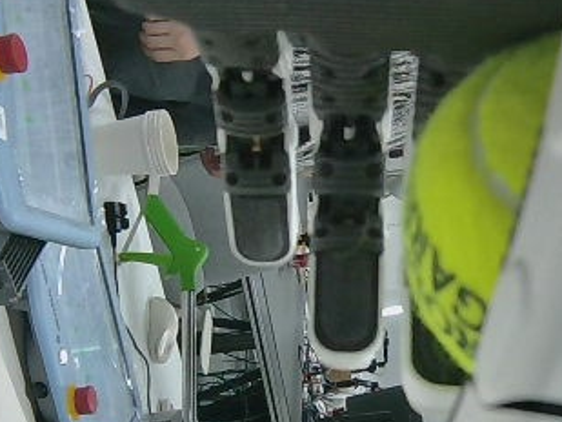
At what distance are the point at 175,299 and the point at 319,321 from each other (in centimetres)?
131.7

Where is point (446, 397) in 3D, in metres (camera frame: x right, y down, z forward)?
(0.027, 0.031, 0.135)

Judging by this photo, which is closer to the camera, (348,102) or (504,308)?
(504,308)

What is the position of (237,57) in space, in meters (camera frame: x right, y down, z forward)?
(-0.008, -0.028, 0.158)

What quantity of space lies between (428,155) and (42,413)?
32.41 inches

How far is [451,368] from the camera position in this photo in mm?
130

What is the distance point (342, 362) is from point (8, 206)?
0.474 m

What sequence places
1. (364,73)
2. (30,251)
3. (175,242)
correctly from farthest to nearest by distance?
(175,242), (30,251), (364,73)

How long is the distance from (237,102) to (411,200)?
81 millimetres

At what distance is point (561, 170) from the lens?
0.244 feet

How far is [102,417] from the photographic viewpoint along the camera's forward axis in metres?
0.928

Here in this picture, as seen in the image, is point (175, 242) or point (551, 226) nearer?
point (551, 226)

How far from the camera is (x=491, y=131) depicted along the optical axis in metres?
0.091

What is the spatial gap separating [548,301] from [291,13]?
0.140ft

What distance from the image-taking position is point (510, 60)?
0.093 meters

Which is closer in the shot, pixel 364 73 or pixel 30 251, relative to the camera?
pixel 364 73

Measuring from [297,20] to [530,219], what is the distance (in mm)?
36

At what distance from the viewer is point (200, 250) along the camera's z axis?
120.3cm

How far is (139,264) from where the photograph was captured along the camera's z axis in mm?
1285

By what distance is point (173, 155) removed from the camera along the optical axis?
1.056 m

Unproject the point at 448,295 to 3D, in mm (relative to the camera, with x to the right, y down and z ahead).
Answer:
(20, 10, 99)

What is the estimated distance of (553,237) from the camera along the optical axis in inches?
2.98

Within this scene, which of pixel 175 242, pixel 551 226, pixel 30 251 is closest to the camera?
pixel 551 226
